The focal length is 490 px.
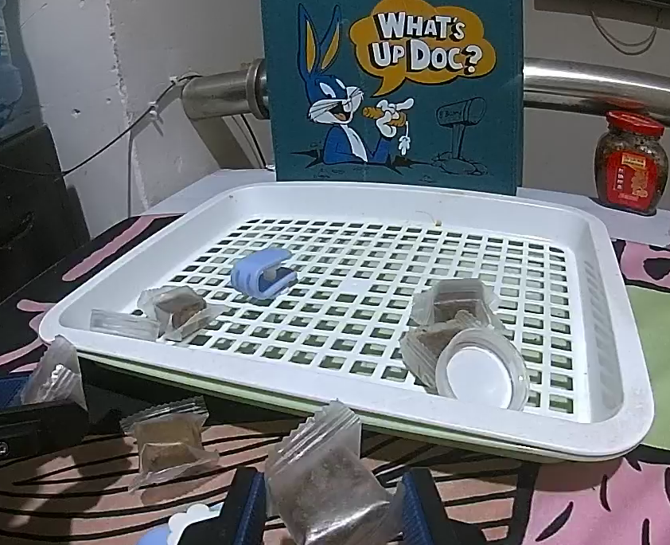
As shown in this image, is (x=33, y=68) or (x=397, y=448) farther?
(x=33, y=68)

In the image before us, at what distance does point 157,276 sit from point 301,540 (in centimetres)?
25.8

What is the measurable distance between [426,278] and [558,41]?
4.623ft

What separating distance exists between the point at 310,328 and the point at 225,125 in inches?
21.91

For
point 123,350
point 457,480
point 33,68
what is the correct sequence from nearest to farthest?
point 457,480, point 123,350, point 33,68

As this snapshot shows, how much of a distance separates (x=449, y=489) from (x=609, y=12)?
159.7cm

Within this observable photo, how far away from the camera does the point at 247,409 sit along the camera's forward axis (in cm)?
22.5

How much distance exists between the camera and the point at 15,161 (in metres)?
0.464

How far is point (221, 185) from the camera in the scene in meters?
0.590

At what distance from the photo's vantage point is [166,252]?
1.135 ft

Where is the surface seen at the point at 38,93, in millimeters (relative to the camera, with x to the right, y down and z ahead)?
(-394, -260, 547)

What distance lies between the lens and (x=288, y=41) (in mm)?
467

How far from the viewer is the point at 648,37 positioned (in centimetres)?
118.2

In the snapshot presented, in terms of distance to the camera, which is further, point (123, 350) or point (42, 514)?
point (123, 350)

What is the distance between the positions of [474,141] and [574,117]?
1.174 m

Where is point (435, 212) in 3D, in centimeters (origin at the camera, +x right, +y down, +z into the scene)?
(7.9, -4.9, 38.0)

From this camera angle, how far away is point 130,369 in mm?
211

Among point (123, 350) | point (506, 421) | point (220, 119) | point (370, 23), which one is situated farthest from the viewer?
point (220, 119)

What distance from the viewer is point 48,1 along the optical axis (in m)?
0.477

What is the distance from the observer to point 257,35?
778 millimetres

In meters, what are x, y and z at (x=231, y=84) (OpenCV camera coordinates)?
(-0.129, -0.245, 0.590)

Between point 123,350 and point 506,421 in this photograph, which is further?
point 123,350

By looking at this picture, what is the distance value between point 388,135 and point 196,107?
0.291 metres
